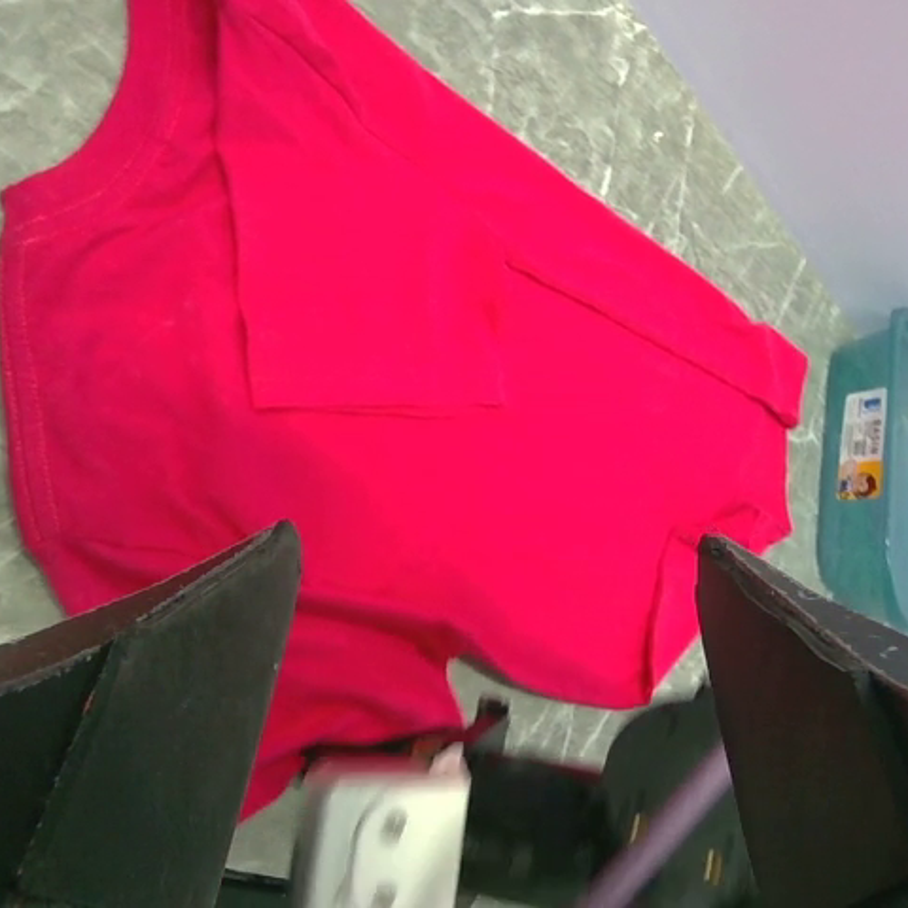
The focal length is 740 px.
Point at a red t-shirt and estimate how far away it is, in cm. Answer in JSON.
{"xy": [303, 294], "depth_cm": 38.7}
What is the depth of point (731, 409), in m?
0.687
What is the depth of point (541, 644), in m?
0.487
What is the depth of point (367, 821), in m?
0.208
